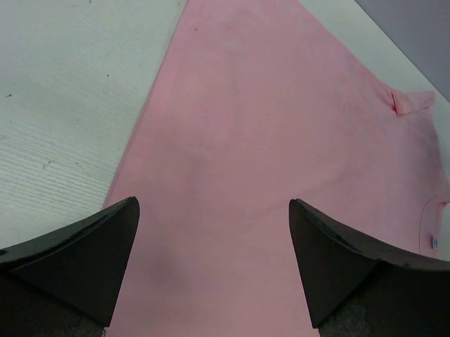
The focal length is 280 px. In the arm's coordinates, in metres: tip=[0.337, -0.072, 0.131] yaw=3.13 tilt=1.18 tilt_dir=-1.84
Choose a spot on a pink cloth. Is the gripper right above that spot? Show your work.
Pink cloth: at (281, 140)
Spot straight below the gripper: (150, 214)
Error right in the image ≈ 0.153 m
Error up in the image ≈ 0.098 m
Image right, in the arm's axes = (cos(yaw), sin(yaw)) = (cos(3.13), sin(3.13)) = (-1.000, 0.012)
Image up, in the arm's axes = (-sin(yaw), cos(yaw)) = (-0.012, -1.000)
Move = error right × image right + error up × image up = 0.153 × (-1.000, 0.012) + 0.098 × (-0.012, -1.000) = (-0.154, -0.096) m
New position = tip + move = (0.337, -0.072) + (-0.154, -0.096) = (0.183, -0.168) m
Distance to move = √((-0.154)² + (-0.096)²) = 0.181 m
Lined up (within 0.02 m)? 0.181 ≥ 0.02, so no
